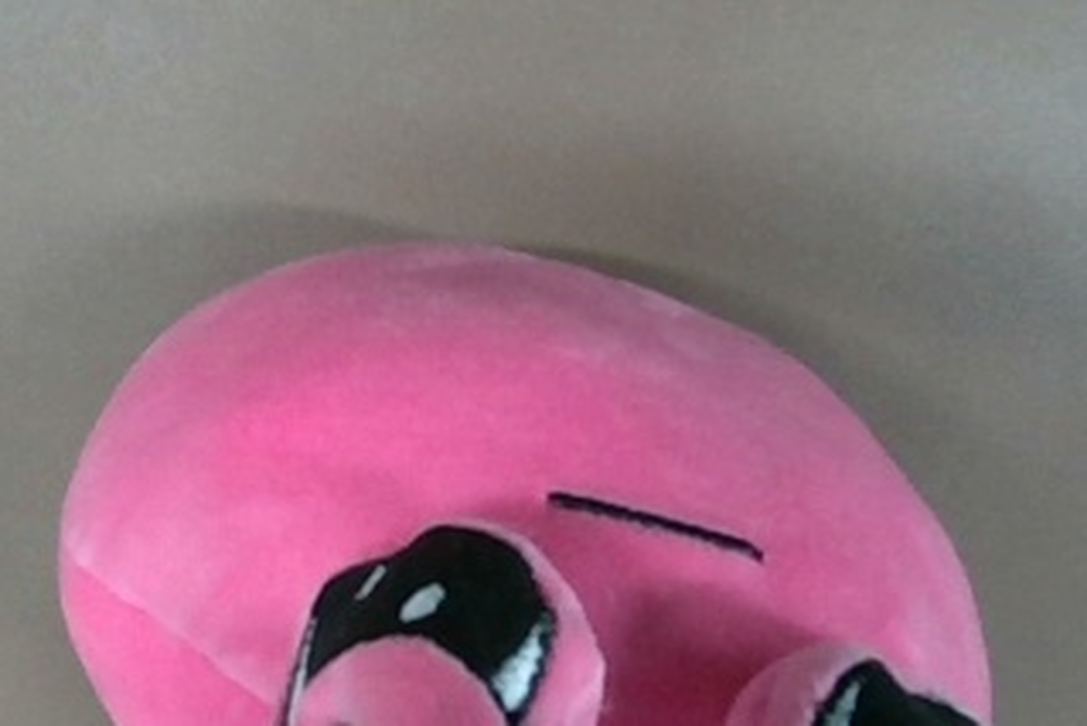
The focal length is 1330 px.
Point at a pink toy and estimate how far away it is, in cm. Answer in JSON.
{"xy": [696, 584], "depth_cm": 21.2}
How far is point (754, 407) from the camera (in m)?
0.241
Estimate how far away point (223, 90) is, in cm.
31.1
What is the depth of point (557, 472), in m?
0.216
